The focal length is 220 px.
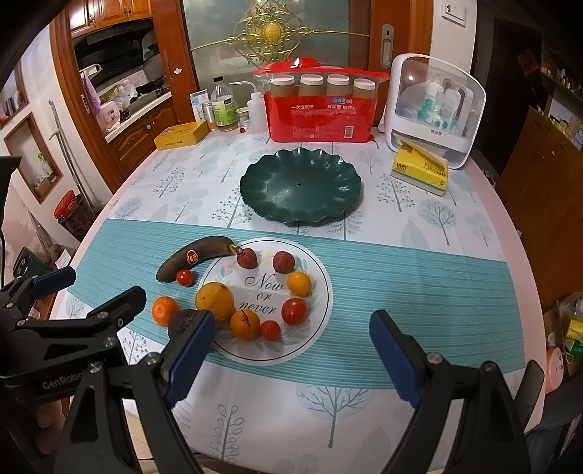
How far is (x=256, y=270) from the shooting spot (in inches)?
13.40

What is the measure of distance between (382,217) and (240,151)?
0.408 metres

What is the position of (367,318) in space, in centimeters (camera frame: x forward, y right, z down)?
(28.6, 10.3, 9.4)

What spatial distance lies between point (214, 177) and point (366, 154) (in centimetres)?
38.8

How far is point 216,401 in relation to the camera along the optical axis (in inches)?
8.97

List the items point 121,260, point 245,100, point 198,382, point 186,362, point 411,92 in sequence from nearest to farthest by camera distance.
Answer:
point 186,362, point 198,382, point 121,260, point 411,92, point 245,100

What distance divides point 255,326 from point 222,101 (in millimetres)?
655

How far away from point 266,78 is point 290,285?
473 millimetres

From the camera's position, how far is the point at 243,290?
0.322 metres

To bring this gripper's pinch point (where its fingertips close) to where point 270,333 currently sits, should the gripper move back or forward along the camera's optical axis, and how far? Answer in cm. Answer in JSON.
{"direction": "forward", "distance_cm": 13.2}

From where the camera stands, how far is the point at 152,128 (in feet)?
4.229

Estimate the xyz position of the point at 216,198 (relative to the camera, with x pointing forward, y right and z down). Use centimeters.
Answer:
(44.6, -16.2, -11.2)

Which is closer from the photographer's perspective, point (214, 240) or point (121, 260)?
point (214, 240)

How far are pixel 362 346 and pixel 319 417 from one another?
0.357ft

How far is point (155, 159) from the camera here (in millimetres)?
598

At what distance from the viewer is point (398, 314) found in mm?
285

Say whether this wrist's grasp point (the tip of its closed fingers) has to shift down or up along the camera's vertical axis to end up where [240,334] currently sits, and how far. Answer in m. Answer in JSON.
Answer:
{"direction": "down", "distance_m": 0.068}

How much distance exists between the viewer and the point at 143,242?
1.272 feet

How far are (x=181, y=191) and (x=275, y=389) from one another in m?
0.461

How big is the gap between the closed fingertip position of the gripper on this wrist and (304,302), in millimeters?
160

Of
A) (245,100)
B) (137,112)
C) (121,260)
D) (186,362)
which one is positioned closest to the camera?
(186,362)

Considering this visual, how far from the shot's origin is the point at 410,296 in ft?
0.979

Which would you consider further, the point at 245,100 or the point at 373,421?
the point at 245,100

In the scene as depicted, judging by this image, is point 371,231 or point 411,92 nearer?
point 371,231

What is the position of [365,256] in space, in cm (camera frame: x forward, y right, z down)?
(34.4, 11.7, 0.9)

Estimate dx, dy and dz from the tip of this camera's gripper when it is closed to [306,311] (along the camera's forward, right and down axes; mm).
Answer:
(151, 17, 41)

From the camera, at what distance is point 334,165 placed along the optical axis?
46.5 centimetres
